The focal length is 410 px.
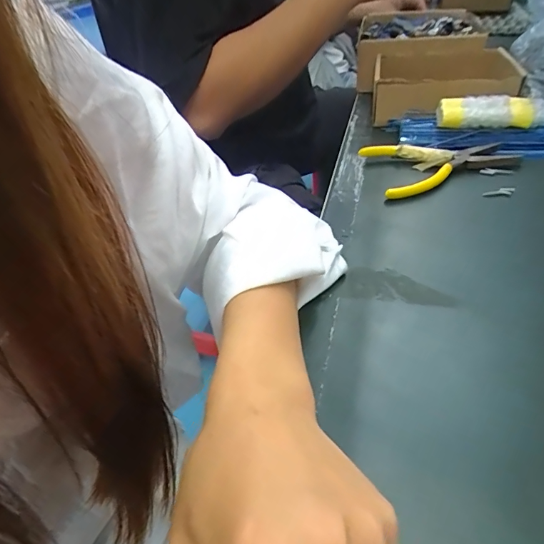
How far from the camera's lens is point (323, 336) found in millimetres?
272

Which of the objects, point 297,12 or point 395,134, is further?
point 297,12

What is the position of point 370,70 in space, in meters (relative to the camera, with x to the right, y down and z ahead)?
(0.132, -0.270, 0.552)

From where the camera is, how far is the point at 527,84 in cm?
45.5

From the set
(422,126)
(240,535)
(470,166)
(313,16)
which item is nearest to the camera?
(240,535)

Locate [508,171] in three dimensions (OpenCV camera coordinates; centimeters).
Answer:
(22.9, -9.7, 39.8)

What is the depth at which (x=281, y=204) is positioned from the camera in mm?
306

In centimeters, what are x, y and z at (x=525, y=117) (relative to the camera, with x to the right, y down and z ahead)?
(25.8, -15.7, 41.8)

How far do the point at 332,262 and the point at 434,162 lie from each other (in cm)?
19.9

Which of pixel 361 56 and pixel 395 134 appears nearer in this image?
pixel 395 134

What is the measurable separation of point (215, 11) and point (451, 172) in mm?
366

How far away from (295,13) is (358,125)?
0.348 metres

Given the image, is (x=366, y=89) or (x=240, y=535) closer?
(x=240, y=535)

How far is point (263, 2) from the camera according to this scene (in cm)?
56.3

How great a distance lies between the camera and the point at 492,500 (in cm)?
48.4

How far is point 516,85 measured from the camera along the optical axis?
437 millimetres

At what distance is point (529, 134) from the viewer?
1.395 ft

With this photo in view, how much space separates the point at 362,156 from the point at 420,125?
8.5 centimetres

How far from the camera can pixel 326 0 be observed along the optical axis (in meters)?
0.644

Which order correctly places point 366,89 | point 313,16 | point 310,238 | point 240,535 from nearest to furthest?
point 240,535 < point 310,238 < point 366,89 < point 313,16

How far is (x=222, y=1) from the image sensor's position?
524mm

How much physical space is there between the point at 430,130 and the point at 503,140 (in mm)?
73
